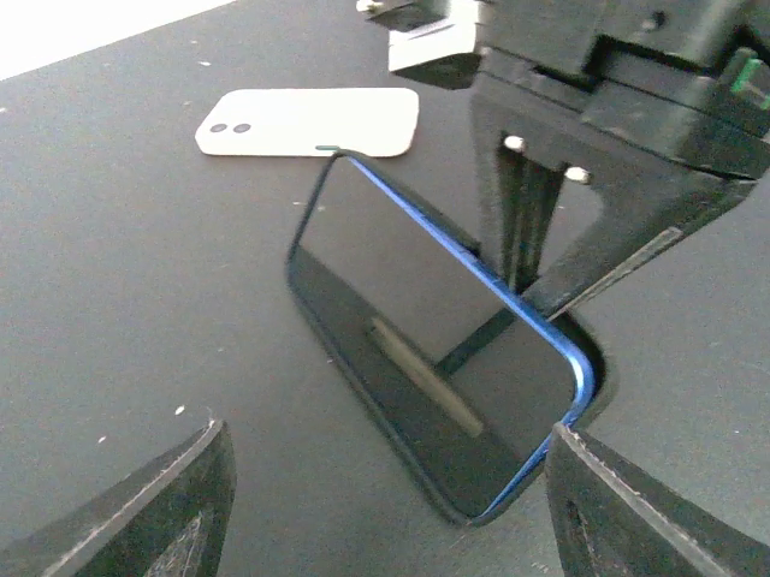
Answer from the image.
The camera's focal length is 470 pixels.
Relative to the hand, does the phone at 466,378 fall on the left or right? Answer: The phone at 466,378? right.
Is the phone at 466,378 still farther away than 9cm along the line the tool tip is pointing? Answer: No.
